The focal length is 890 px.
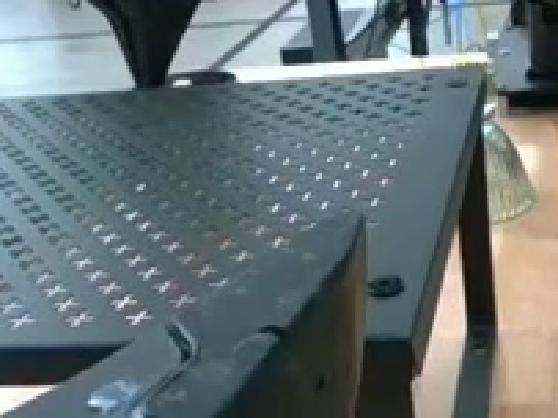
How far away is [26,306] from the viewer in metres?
0.253

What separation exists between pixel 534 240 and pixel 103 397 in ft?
1.595

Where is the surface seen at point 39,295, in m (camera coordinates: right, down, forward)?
(-0.061, 0.022, 0.256)

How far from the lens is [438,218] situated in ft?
0.841

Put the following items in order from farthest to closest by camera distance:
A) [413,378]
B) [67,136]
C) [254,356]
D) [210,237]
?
[67,136], [210,237], [413,378], [254,356]

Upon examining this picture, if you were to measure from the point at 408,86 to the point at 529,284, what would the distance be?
0.505 ft

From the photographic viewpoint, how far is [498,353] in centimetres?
43.0

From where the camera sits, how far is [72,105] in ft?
1.501

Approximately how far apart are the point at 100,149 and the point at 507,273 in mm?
242

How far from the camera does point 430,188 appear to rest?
27.6 centimetres

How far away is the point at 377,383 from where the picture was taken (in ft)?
0.709

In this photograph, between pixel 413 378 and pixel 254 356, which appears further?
pixel 413 378

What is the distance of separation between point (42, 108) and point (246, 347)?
0.402 meters

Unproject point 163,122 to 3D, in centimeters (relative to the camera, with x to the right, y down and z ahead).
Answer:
(-4.7, -3.7, 39.6)

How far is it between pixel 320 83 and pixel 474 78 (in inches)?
3.01

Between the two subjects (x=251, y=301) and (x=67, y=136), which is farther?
(x=67, y=136)

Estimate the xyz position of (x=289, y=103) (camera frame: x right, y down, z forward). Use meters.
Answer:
(0.006, -0.047, 0.400)

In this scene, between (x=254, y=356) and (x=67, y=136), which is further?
(x=67, y=136)

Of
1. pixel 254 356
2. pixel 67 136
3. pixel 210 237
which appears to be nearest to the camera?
pixel 254 356

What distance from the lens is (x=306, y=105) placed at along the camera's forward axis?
1.279ft

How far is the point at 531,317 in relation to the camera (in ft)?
1.482

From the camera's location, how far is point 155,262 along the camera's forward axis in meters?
0.262

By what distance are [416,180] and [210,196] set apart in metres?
0.067
